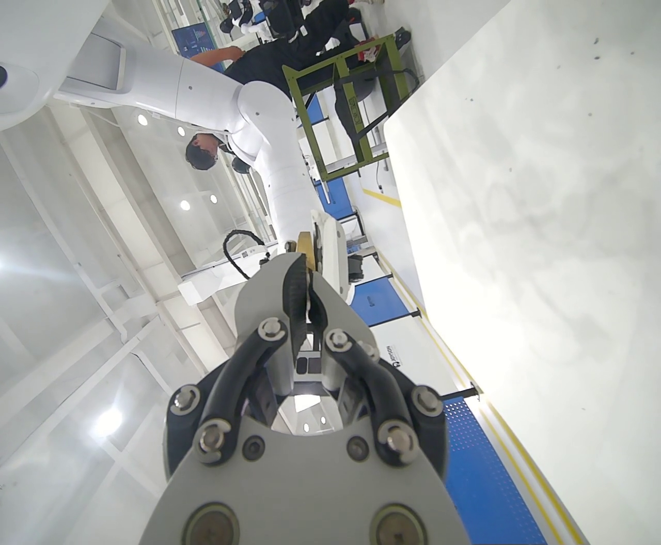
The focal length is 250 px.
Determine whether pixel (121,128) is positioned at a distance of less than 2 m from the camera. Reply YES or NO.
Answer: NO
Quick check: how far is pixel (148,151) from pixel (268,407) in m?
Answer: About 5.18 m
Which sits further from the lens, pixel (268,407) or pixel (540,523)?
Answer: Pixel (540,523)
Estimate the camera's range to pixel (148,151). Measure in m.
Answer: About 3.97 m
